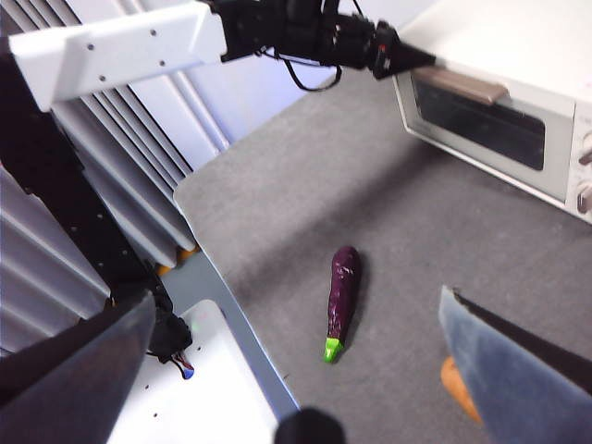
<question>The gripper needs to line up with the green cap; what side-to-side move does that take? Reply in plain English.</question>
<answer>Probably 6 mm to the right.</answer>
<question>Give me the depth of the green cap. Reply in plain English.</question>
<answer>I'd say 95 mm.</answer>
